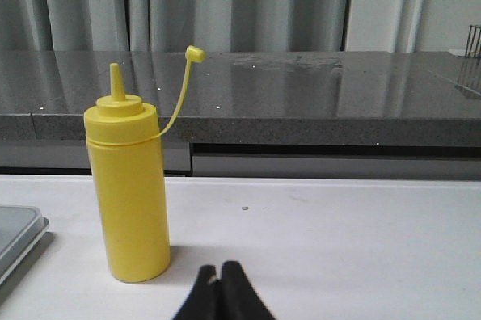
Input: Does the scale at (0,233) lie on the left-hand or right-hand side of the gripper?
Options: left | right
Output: left
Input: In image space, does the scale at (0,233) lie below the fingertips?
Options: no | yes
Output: no
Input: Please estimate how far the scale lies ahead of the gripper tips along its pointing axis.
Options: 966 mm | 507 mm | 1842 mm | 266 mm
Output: 266 mm
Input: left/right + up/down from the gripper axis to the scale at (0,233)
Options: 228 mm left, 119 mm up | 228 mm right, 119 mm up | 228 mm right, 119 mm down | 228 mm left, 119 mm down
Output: 228 mm left, 119 mm down
